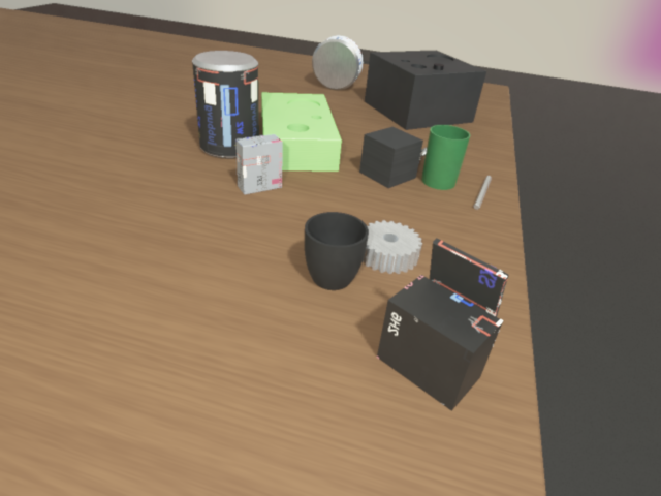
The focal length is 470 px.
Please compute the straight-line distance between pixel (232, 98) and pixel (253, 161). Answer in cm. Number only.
9

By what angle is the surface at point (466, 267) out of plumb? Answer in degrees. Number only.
13

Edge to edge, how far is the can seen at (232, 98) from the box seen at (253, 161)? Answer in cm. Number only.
6

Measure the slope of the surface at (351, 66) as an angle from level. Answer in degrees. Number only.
90

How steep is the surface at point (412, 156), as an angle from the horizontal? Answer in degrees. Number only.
90

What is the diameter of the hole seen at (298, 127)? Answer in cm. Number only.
3

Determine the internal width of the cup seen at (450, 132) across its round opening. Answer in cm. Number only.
4

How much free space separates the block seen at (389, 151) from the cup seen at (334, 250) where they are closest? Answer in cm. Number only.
16

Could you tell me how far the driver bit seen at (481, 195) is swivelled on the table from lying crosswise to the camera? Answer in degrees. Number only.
65

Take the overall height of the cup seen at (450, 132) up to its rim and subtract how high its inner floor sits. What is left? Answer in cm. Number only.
6

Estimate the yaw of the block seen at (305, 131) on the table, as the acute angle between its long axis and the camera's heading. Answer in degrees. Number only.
11

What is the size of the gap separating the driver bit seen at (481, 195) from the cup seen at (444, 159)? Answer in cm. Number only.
3

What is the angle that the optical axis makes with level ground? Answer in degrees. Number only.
35

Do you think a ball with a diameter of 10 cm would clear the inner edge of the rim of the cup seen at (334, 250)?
No.

